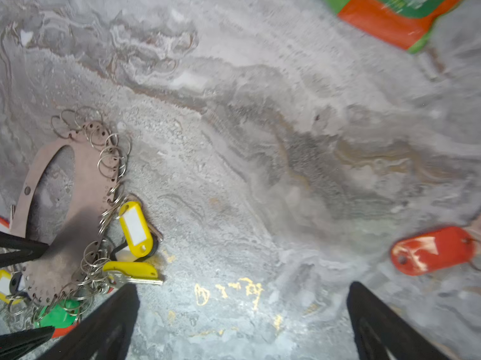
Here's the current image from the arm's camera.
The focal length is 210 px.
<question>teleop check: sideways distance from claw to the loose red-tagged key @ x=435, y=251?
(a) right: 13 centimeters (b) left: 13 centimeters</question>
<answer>(a) right: 13 centimeters</answer>
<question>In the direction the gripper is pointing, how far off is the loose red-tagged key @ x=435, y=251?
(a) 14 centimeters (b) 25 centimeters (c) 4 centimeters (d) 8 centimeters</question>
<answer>(c) 4 centimeters</answer>
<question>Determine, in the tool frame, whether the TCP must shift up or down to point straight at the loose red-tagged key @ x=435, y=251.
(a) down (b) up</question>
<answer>(a) down</answer>
